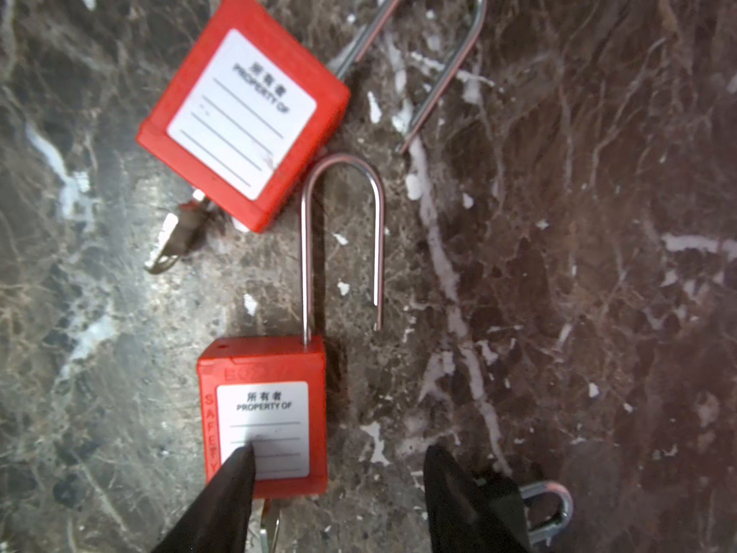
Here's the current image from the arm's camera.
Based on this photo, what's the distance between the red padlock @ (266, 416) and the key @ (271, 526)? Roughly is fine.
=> 50 mm
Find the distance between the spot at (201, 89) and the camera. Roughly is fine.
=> 78 mm
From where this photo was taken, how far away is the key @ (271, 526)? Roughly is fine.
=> 109 mm
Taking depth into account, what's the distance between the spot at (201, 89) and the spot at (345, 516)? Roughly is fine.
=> 150 mm
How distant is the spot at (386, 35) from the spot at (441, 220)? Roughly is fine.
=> 60 mm
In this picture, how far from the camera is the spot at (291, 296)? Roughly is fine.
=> 110 mm
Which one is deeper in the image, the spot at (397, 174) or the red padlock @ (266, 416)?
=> the spot at (397, 174)
